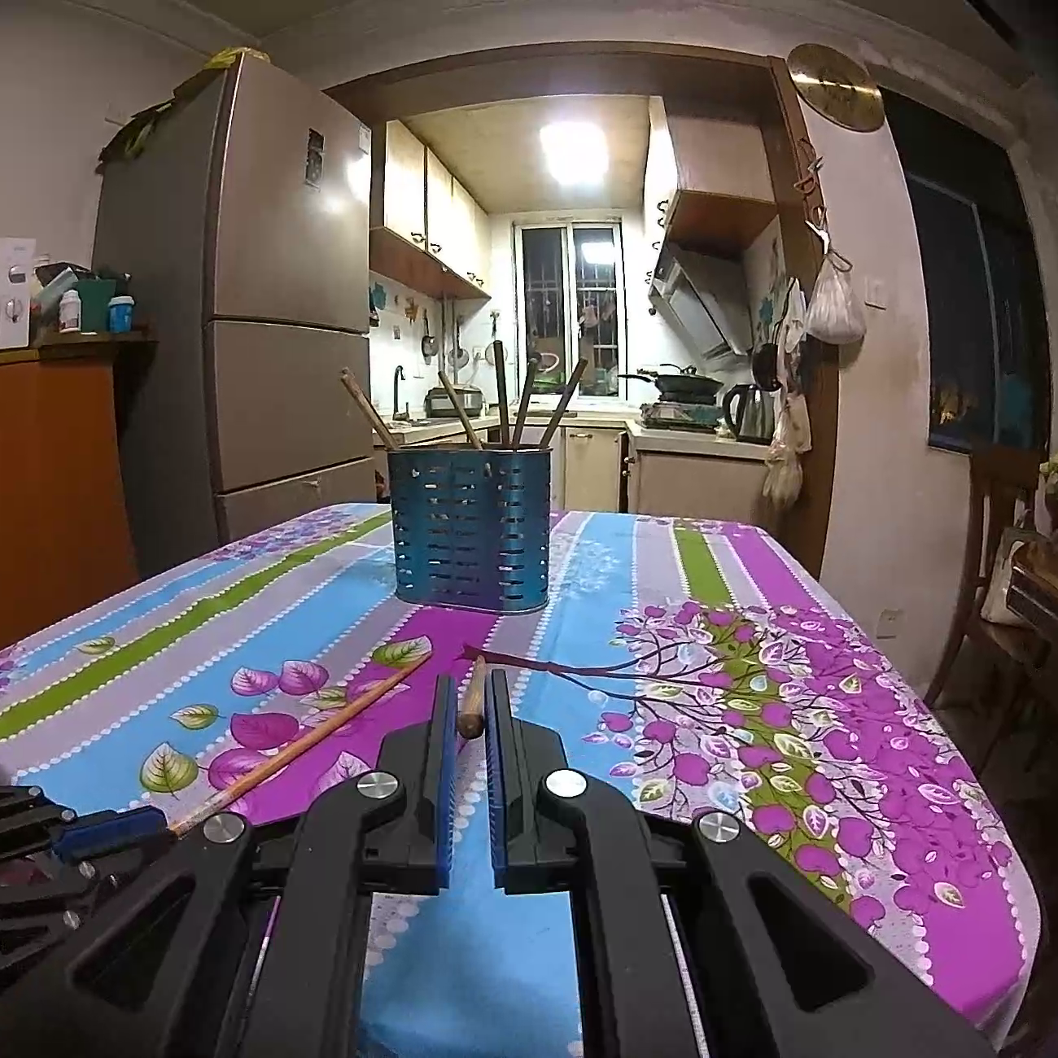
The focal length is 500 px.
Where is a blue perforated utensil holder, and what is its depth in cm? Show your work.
Position in the image: (469, 530)
Endpoints: (469, 448), (469, 607)
Size in the image = 607 - 448 = 159 px
Actual size: about 13.9 cm
Distance from the camera = focal length * actual size / size in the image = 500 * 13.9 / 159 = 43.7 cm
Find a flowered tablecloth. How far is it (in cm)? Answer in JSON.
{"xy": [633, 570], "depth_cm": 52.1}
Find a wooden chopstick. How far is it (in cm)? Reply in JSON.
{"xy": [325, 727], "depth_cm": 27.5}
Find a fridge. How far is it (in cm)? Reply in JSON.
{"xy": [272, 308], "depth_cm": 92.2}
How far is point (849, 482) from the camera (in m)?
1.090
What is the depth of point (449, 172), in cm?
224.2
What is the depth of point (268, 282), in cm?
89.4
